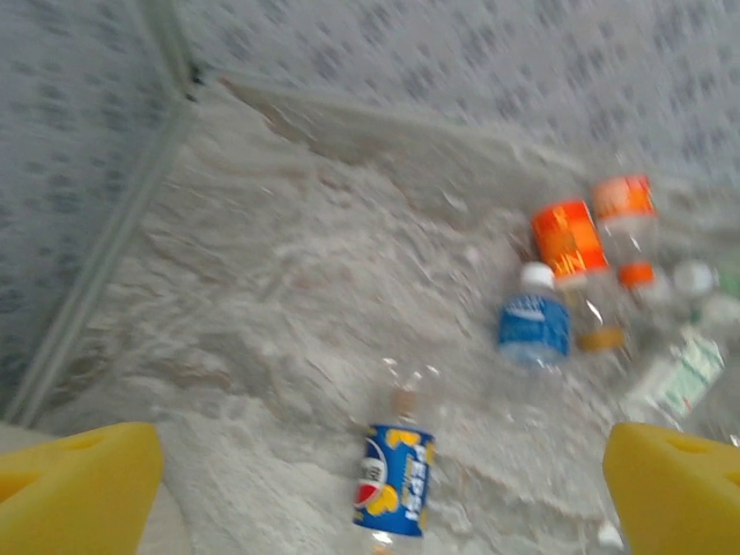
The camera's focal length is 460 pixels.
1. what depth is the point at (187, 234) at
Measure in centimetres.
About 49.2 cm.
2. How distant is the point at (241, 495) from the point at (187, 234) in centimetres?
About 27.1 cm.
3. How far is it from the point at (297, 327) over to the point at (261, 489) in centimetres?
About 15.0 cm.
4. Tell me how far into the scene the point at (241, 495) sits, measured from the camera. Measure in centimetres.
About 39.3 cm.
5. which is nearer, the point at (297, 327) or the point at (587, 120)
The point at (297, 327).
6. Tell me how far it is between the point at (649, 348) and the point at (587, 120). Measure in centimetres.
About 27.7 cm.
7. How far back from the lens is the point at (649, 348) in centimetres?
About 46.7 cm.
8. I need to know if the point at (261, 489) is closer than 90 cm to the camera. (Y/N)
Y.
